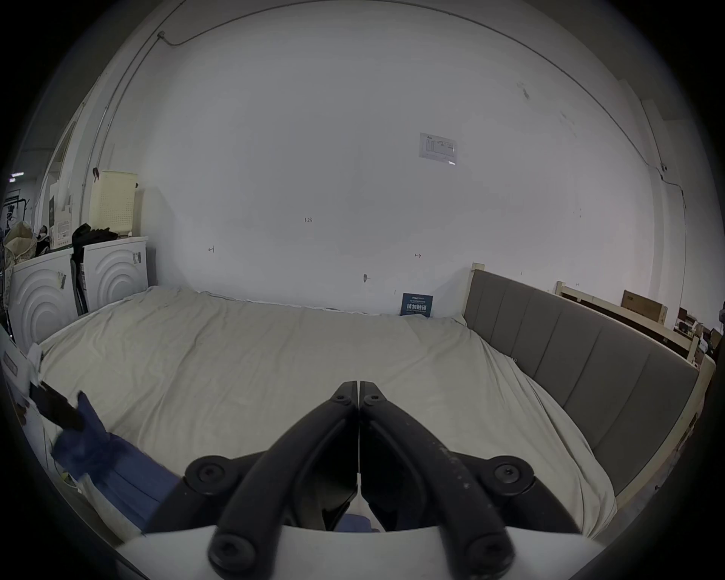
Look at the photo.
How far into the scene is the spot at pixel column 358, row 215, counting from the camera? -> 109.5 centimeters
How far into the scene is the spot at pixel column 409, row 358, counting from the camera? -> 68.7 centimeters
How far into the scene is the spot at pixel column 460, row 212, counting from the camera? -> 108.5 centimeters
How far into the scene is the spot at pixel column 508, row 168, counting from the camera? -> 100.4 centimeters
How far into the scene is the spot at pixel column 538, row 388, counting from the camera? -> 44.8 centimeters
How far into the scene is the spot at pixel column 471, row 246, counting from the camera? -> 113.0 centimeters
